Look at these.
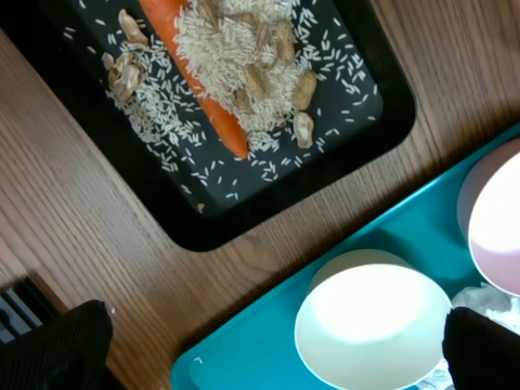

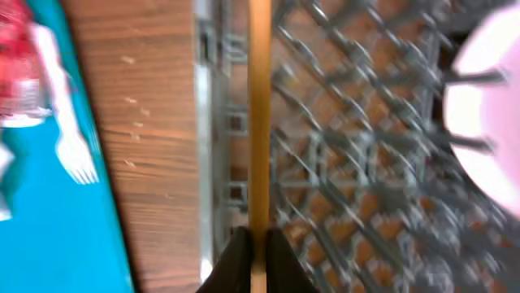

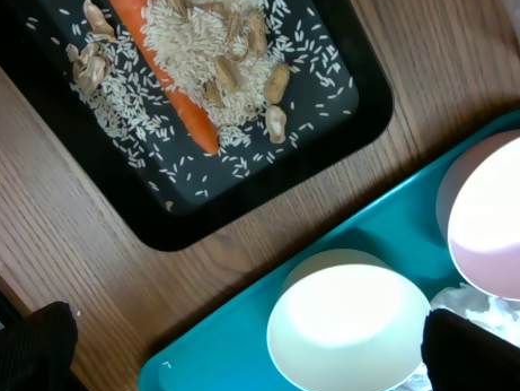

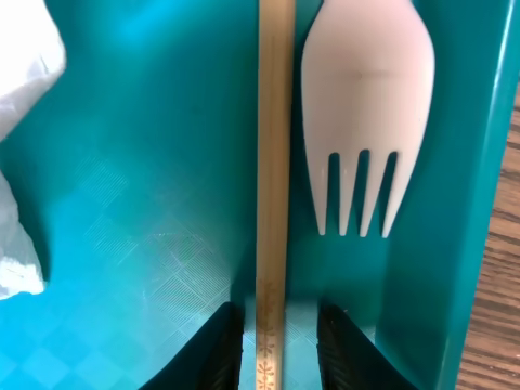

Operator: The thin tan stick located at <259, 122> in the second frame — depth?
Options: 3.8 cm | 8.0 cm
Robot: 8.0 cm
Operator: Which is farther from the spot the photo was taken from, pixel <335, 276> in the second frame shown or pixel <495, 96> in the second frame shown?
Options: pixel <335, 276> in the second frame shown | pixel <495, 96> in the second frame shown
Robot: pixel <335, 276> in the second frame shown
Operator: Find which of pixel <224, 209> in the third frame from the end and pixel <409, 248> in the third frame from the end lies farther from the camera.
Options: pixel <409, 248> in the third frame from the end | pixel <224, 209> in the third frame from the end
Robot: pixel <409, 248> in the third frame from the end
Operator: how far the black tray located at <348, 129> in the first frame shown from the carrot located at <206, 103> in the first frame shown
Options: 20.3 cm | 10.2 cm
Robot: 10.2 cm
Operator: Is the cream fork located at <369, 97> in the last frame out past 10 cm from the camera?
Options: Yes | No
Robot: No
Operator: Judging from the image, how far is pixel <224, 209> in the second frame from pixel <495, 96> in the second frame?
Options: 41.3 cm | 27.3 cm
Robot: 27.3 cm
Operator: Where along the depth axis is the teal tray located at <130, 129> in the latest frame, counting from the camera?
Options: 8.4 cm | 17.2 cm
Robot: 8.4 cm
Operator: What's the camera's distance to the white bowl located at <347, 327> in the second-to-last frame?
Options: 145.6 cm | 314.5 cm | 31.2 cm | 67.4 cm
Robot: 31.2 cm
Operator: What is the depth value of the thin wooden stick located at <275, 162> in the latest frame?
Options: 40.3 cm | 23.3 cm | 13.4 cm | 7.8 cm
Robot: 7.8 cm
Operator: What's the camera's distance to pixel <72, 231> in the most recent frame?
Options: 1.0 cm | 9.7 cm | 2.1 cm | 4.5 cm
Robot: 9.7 cm
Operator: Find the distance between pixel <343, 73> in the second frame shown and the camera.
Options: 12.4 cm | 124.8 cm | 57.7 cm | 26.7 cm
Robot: 26.7 cm
